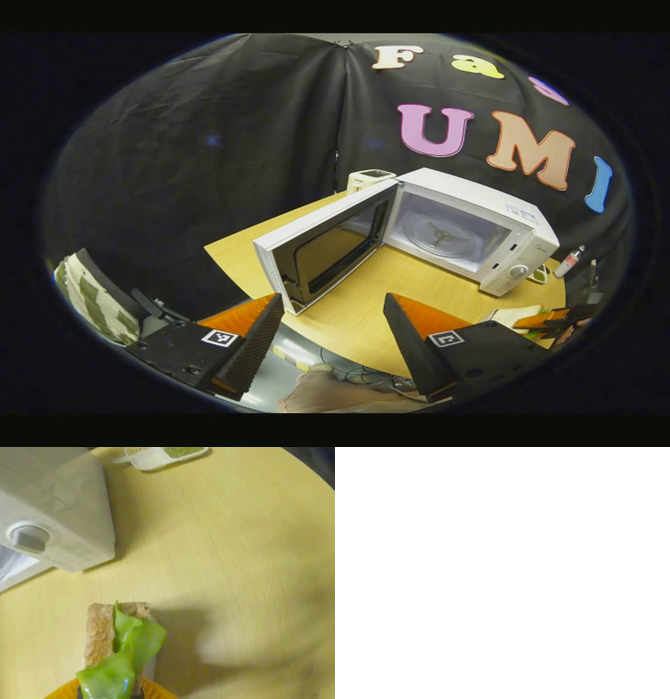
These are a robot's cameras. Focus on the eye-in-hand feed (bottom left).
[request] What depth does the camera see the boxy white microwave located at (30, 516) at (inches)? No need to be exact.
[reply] Roughly 6 inches from the viewpoint.
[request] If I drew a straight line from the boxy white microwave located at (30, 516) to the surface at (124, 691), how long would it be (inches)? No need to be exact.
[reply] Just about 7 inches.
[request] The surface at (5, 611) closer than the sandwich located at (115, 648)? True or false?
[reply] False.
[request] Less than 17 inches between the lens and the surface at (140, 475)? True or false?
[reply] True.
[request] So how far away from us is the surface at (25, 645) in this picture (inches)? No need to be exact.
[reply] 11 inches.
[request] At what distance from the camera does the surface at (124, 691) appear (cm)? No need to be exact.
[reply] Depth: 8 centimeters.
